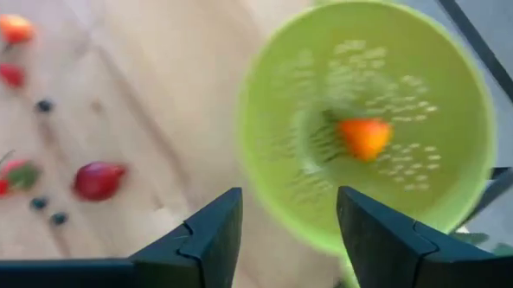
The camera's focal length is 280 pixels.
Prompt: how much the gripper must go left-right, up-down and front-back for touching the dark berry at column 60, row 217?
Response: 26.4 cm left, then 13.4 cm down, then 19.5 cm forward

